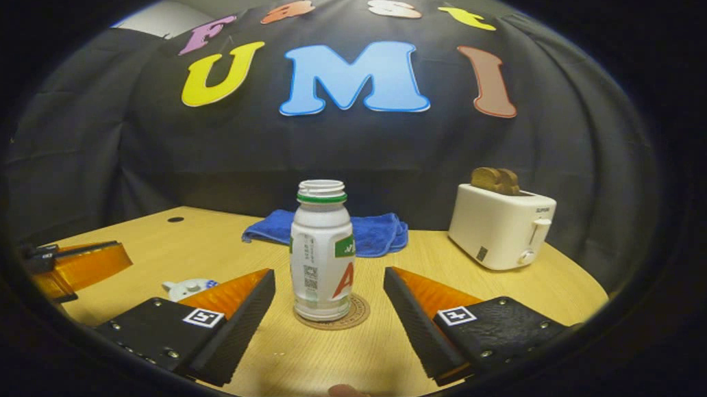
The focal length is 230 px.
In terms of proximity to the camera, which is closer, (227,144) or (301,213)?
(301,213)

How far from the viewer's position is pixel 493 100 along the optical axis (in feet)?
1.415

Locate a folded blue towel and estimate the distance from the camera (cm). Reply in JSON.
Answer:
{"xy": [368, 229], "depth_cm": 43.3}

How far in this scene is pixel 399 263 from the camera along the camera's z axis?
36.6cm

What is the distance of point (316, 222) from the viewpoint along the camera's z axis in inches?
7.29

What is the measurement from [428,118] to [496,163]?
0.718 feet

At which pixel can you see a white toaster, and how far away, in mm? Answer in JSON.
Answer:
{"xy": [498, 226], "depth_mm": 290}

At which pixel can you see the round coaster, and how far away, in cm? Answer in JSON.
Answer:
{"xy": [357, 315], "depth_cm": 22.9}

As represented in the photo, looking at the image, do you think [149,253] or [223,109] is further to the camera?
[223,109]

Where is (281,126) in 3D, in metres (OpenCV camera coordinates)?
(-0.186, -0.216, 0.529)

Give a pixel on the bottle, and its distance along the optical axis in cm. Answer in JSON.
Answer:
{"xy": [320, 250], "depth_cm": 18.6}

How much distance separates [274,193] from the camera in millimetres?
575

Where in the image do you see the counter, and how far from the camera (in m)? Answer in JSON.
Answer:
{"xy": [196, 236], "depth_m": 0.418}

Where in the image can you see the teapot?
(190, 287)

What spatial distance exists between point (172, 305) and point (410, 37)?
2.272 feet

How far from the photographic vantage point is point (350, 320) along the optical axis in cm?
21.9

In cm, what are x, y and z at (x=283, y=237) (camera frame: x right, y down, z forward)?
(-13.9, 9.0, 41.4)

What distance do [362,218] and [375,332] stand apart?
1.134ft

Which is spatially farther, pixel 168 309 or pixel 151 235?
pixel 151 235

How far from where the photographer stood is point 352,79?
472 mm

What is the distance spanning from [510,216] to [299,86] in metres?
0.569

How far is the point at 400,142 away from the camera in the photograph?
49.6cm

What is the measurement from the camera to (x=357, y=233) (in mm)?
416
